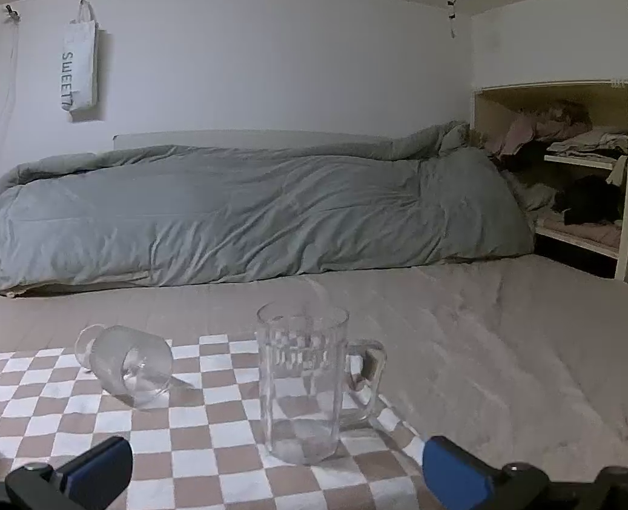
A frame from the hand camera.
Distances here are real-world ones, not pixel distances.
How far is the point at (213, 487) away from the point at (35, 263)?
The Euclidean distance from the point at (213, 487) to the point at (35, 263) measures 94.4 cm.
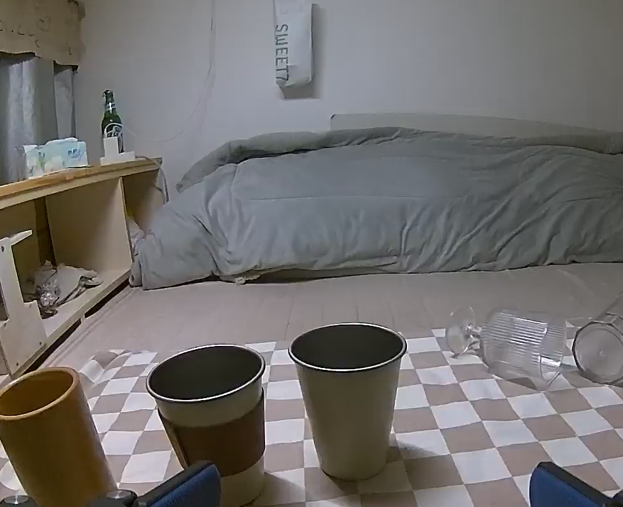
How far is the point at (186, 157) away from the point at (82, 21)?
The Euclidean distance from the point at (186, 157) to the point at (82, 21) measures 69.5 cm.
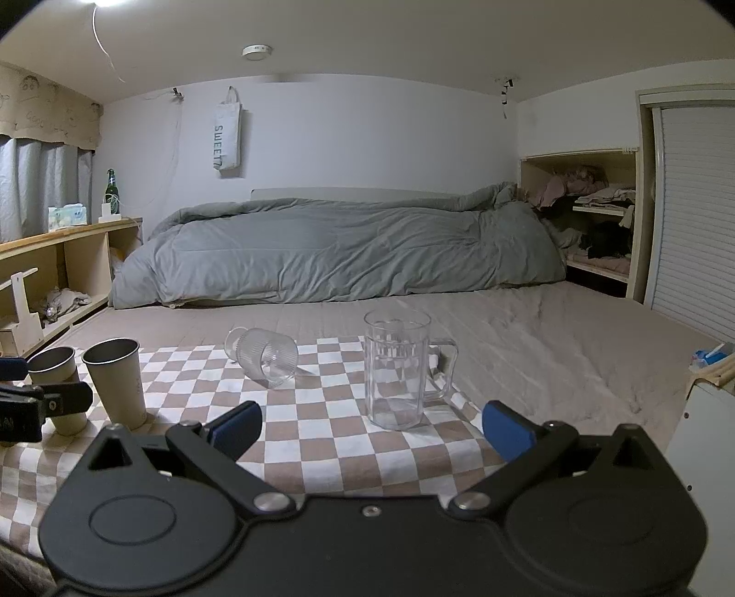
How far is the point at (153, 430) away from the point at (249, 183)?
The Euclidean distance from the point at (153, 430) to the point at (249, 183) measures 132.0 cm.
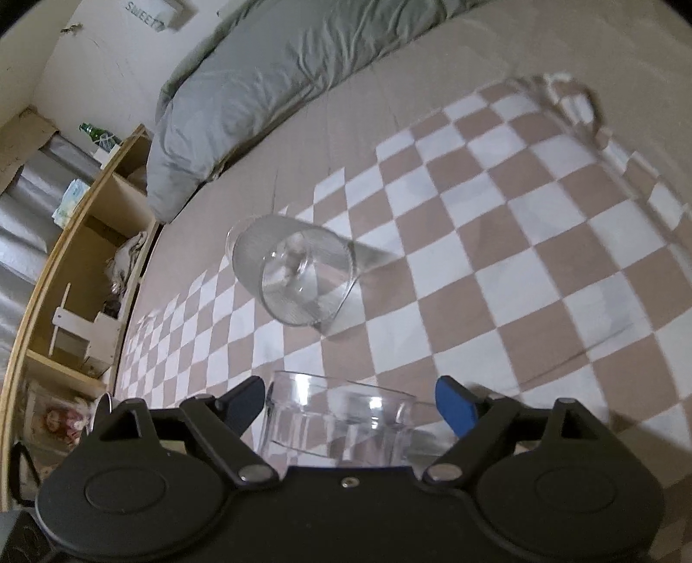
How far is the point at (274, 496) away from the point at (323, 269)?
The Euclidean distance from the point at (274, 496) to the point at (323, 269) measures 18.9 cm.
